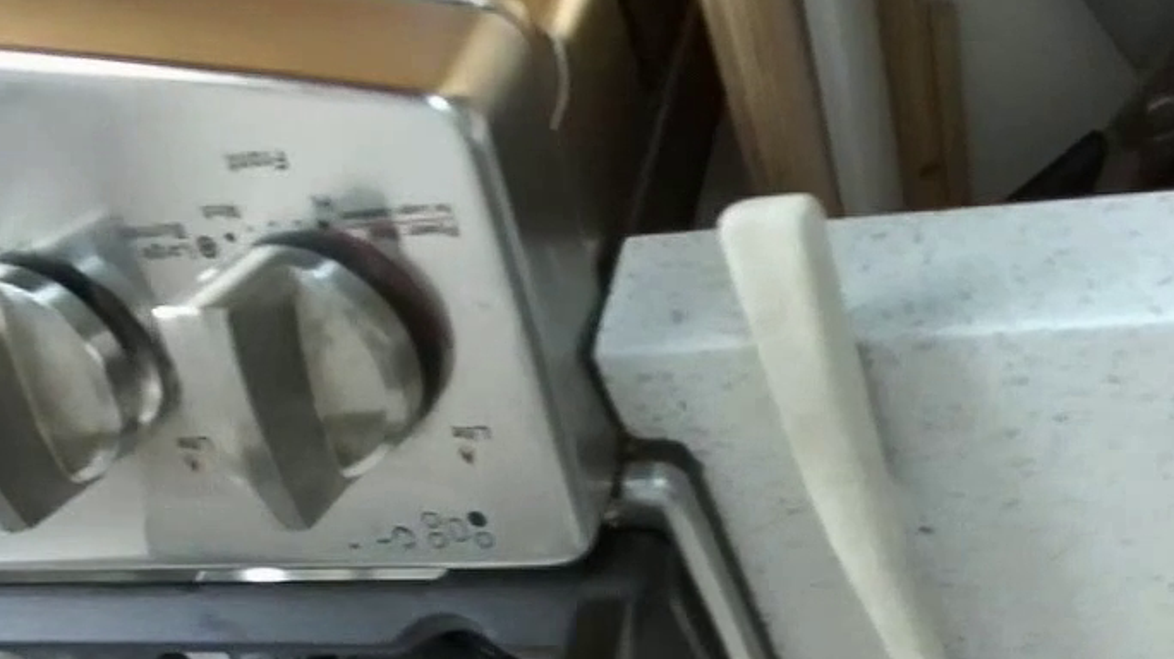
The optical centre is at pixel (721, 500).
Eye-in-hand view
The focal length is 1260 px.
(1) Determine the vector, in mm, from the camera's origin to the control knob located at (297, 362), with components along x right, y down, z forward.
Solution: -83, -27, 246
